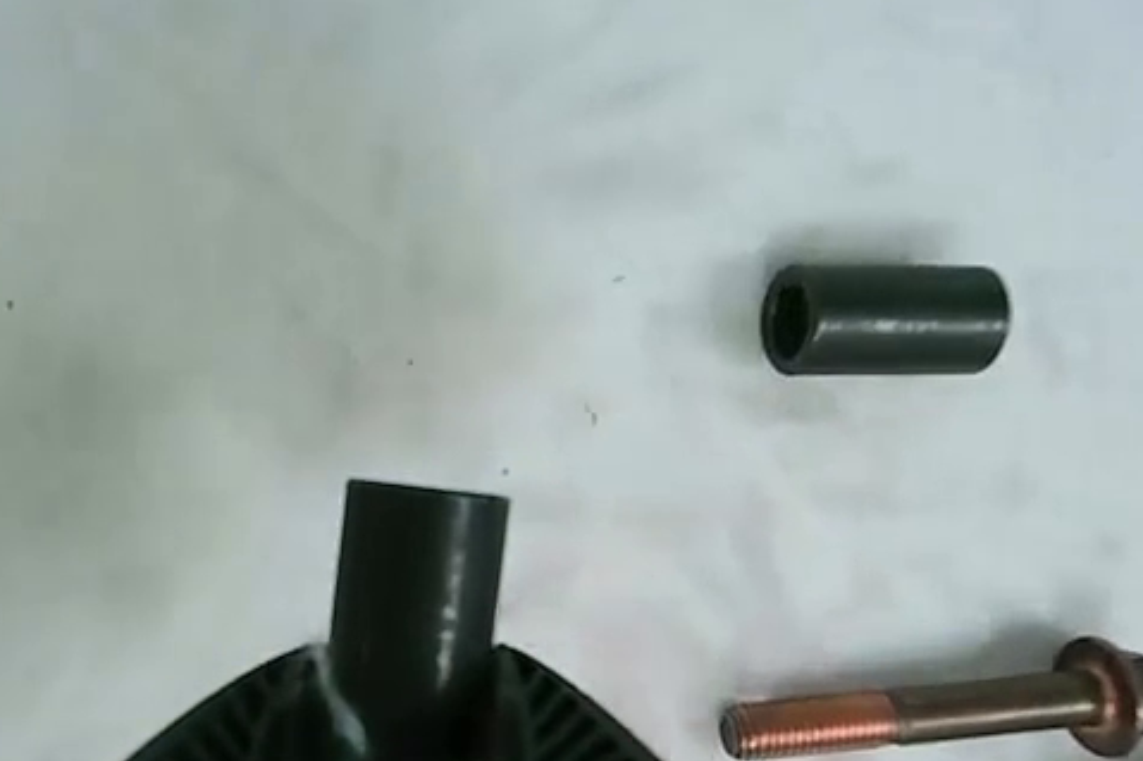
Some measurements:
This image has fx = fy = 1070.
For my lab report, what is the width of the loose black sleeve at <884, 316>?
1.6cm
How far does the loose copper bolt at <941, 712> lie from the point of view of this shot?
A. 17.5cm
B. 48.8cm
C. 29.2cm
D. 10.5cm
A
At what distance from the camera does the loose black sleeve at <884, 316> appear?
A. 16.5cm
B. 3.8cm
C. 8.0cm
A
